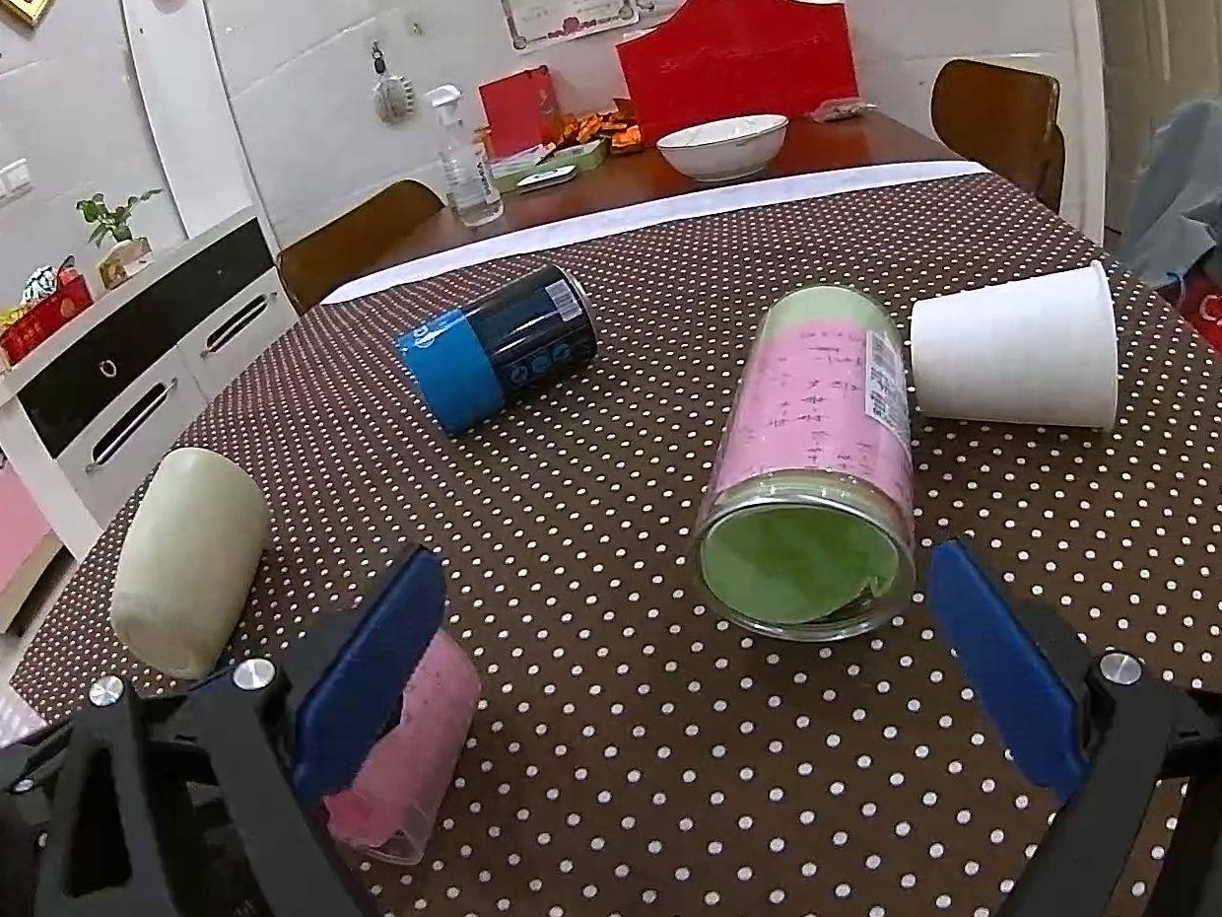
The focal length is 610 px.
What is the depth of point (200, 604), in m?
0.196
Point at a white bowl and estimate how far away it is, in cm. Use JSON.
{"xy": [730, 149], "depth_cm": 68.5}
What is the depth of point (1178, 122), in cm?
47.1
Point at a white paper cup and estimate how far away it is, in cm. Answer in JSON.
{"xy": [1020, 349], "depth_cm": 21.5}
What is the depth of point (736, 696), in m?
0.175
